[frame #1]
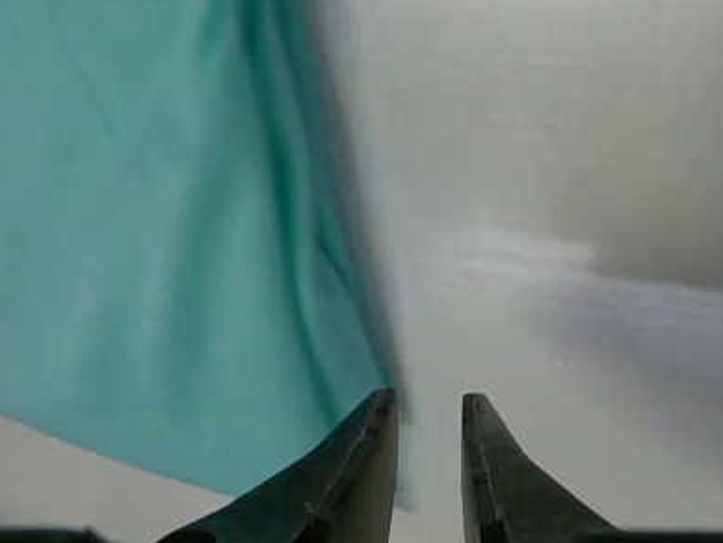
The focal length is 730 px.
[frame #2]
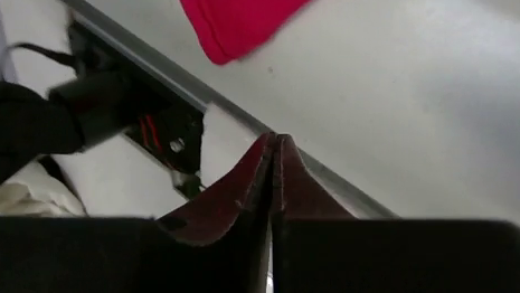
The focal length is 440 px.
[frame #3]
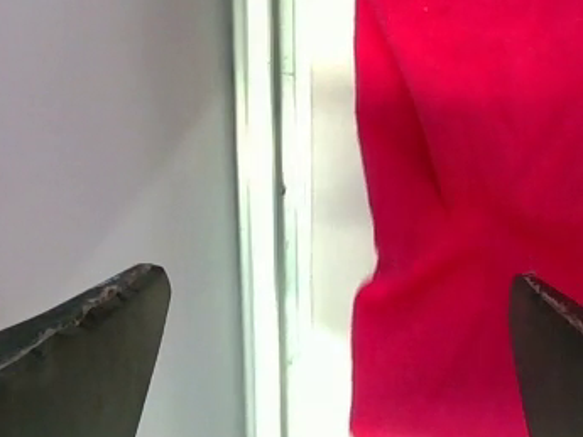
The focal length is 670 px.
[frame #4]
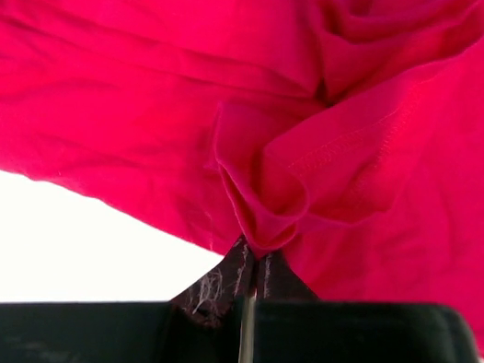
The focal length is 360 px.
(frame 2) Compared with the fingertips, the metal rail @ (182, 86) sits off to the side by 3 inches left.
